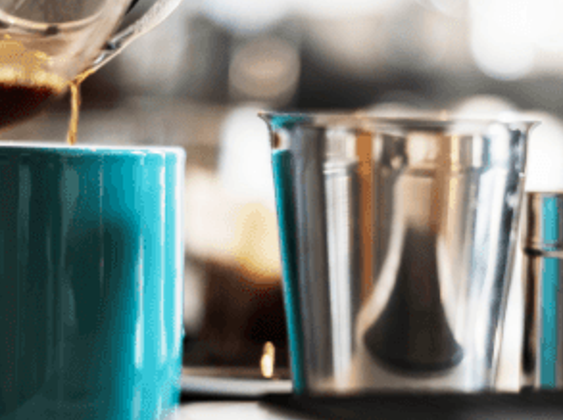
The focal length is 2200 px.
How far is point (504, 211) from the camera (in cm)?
73.2
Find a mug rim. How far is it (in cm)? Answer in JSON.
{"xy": [52, 148], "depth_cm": 72.1}
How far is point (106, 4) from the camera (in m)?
0.807
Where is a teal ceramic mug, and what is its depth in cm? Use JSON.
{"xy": [33, 294], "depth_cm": 71.8}
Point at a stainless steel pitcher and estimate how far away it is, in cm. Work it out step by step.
Position in the image: (396, 246)
Edges: (387, 388), (404, 116)
Size in the image = sqrt((404 - 387)^2 + (388 - 116)^2) = 273 px
Physical size ≈ 9.0 cm
Distance = focal length * physical size / size in the image = 2200 * 9.0 / 273 = 72.5 cm
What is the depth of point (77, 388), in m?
0.720
